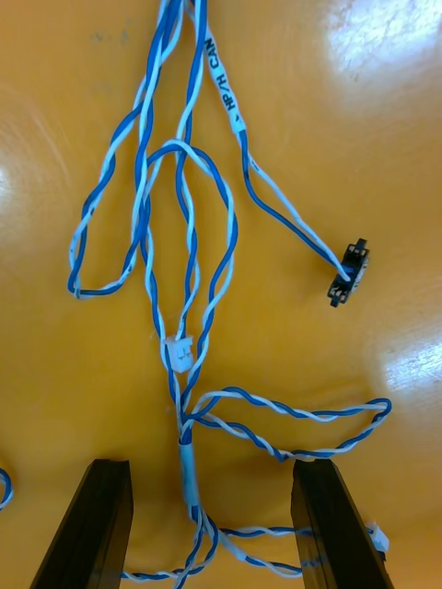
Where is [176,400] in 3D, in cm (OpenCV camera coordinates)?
(-0.9, 2.7, 9.3)

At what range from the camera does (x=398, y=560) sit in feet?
0.425

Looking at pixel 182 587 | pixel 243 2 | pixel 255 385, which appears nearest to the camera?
pixel 243 2

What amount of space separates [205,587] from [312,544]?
0.216 feet

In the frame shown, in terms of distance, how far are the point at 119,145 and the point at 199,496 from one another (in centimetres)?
9.5

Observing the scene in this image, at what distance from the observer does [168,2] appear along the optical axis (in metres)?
0.065

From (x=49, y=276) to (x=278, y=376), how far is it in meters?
0.062

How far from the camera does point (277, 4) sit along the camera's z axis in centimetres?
6.9

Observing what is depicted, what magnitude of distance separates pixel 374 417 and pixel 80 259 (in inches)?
3.54

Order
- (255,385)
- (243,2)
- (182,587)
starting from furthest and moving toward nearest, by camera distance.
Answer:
(182,587)
(255,385)
(243,2)

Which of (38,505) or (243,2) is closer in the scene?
(243,2)

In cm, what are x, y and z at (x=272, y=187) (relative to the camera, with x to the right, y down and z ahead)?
(1.3, -2.3, 7.8)

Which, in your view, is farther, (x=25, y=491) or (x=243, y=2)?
(x=25, y=491)

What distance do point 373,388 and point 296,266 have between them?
44mm

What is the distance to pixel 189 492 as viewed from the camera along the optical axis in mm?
102

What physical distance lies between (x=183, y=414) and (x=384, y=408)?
0.187 ft

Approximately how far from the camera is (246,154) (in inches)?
2.99

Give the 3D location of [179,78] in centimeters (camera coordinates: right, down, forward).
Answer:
(-0.7, -4.3, 7.1)

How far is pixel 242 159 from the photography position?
0.251 feet

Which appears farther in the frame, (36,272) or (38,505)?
(38,505)

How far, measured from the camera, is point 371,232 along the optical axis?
0.281 ft

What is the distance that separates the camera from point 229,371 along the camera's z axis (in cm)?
9.4

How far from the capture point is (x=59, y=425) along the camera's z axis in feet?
0.312
